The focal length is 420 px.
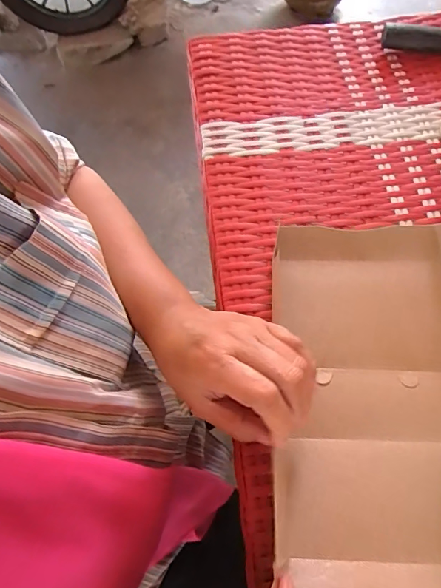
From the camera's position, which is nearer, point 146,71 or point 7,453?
point 7,453

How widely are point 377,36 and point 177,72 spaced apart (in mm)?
1334

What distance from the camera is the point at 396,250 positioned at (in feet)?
1.10

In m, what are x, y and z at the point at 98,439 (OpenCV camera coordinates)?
(-0.073, 0.088, 0.263)

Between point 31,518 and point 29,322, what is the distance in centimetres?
10.2

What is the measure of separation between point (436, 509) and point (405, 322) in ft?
0.42

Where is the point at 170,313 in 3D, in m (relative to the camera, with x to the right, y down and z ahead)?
(-0.035, 0.014, 0.311)

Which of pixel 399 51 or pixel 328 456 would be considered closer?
pixel 328 456

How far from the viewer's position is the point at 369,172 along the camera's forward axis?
38.7 centimetres

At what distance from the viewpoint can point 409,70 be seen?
437 mm

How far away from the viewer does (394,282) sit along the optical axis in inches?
13.04

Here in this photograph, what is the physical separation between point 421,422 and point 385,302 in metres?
0.09

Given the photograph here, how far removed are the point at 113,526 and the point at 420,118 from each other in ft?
1.46

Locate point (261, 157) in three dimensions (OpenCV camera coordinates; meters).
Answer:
(0.041, -0.134, 0.400)

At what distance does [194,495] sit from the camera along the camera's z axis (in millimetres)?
429

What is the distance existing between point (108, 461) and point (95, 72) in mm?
1678

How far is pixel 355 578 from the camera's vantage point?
9.74 inches

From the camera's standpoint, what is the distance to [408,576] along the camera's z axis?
248 millimetres

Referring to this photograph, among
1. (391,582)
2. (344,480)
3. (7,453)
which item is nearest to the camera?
(7,453)

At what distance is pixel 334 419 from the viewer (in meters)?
0.30

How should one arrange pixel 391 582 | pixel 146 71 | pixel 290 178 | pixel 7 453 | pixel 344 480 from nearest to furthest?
pixel 7 453
pixel 391 582
pixel 344 480
pixel 290 178
pixel 146 71

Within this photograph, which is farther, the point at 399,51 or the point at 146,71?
the point at 146,71

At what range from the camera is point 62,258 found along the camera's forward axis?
0.27 m
